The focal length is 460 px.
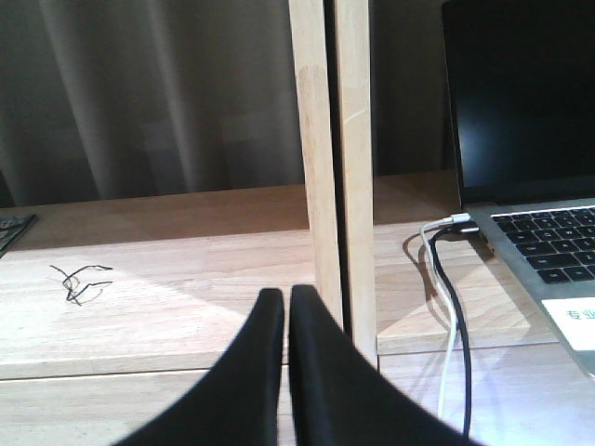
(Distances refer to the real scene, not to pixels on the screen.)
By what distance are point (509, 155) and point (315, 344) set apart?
462 mm

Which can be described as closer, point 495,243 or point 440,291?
point 440,291

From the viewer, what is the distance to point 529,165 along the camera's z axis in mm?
482

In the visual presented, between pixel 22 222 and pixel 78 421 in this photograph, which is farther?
pixel 22 222

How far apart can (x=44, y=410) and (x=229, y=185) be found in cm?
39.4

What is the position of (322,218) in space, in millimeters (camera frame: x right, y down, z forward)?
(23, 10, 294)

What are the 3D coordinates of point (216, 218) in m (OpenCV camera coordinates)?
(-0.083, 0.018, 0.546)

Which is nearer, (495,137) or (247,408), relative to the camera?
(247,408)

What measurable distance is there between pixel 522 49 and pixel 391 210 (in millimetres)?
213

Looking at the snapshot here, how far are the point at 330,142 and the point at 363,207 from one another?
5.0cm

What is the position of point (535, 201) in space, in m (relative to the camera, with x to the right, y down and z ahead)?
(0.254, -0.003, 0.474)

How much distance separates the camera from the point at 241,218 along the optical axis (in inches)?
21.22

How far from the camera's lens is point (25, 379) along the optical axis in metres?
0.364

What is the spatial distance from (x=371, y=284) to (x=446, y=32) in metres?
0.307

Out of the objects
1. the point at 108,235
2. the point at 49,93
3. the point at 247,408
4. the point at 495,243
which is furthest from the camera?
the point at 49,93

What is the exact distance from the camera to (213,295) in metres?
0.407

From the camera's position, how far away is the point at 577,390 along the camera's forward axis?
0.365 m

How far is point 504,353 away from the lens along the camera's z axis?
1.142ft

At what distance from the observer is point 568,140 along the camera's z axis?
48.1 cm

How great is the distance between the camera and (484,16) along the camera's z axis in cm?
48.3

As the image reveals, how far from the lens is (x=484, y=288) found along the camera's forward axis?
15.06 inches

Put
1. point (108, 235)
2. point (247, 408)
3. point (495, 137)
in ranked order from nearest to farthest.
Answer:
point (247, 408), point (495, 137), point (108, 235)

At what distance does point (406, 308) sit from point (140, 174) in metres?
0.471
